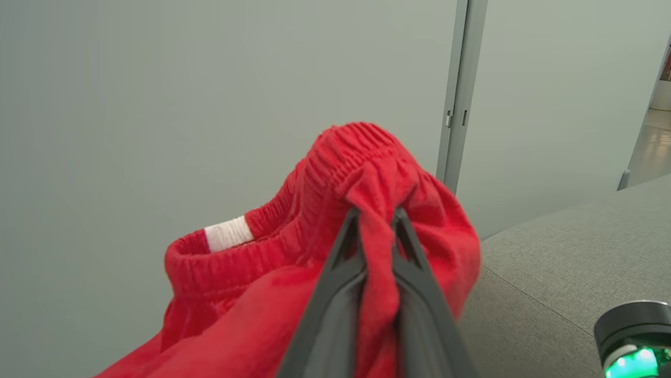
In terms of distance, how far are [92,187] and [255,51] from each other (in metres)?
0.28

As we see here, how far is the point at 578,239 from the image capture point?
51.2 cm

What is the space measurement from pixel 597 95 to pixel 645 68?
0.27 meters

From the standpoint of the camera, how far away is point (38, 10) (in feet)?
1.30

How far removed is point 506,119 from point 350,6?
0.49m

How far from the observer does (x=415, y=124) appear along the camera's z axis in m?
0.71

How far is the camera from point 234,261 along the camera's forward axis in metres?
0.14

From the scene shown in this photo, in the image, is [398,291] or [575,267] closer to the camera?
[398,291]

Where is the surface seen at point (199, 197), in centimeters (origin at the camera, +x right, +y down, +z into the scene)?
(-20.5, 1.2, 55.7)

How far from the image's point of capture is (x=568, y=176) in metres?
1.05

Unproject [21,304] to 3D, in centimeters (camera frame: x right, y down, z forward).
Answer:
(-42.3, 15.6, 49.2)

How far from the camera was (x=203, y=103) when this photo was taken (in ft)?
1.68

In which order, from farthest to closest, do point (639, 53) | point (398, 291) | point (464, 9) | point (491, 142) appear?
point (639, 53), point (491, 142), point (464, 9), point (398, 291)

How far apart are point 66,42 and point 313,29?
0.31 metres

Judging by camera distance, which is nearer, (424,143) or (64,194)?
(64,194)

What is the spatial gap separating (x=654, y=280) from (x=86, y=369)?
832 mm

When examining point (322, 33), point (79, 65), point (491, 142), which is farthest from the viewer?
point (491, 142)

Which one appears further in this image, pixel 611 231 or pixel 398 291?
pixel 611 231

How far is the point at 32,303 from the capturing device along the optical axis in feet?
1.64

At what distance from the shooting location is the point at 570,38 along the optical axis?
0.82 m

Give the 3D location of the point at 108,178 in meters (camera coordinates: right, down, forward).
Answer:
(-0.299, -0.014, 0.491)

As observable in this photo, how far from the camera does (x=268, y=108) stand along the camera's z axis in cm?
55.8

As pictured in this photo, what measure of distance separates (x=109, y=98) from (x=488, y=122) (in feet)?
2.39
